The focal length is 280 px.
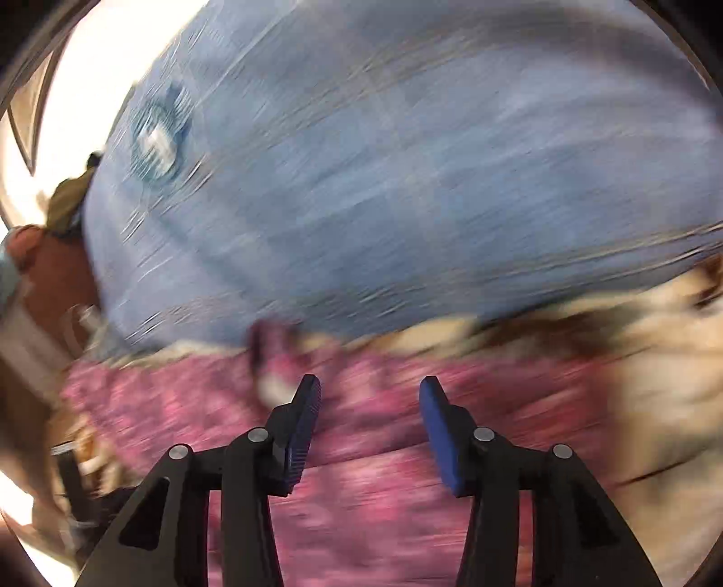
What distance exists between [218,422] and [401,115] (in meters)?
0.30

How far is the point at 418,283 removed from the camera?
18.7cm

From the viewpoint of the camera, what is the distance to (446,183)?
0.492ft

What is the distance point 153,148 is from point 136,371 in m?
0.38

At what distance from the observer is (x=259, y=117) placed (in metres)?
0.16

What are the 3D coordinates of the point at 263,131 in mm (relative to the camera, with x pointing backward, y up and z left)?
(-166, 130, 75)

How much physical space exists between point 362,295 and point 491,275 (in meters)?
0.09

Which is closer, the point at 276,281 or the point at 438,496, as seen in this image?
the point at 438,496

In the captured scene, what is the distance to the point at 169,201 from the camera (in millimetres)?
232

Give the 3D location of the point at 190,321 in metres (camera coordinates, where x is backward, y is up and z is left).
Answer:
(-0.315, -0.019, 0.229)

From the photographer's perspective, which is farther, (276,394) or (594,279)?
(276,394)

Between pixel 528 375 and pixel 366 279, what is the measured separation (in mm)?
127

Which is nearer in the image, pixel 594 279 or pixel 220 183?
pixel 594 279

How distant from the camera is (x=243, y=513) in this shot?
0.05 meters

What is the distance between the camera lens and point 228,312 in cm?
27.6

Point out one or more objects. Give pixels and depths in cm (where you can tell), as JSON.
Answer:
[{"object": "pink floral garment", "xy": [362, 474], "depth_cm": 14.9}, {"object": "cream blanket", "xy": [655, 384]}, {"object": "blue plaid pillow", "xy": [407, 180], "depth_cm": 15.7}]

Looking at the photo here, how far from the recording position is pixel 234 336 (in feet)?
0.92

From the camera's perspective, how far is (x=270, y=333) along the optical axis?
0.770 ft
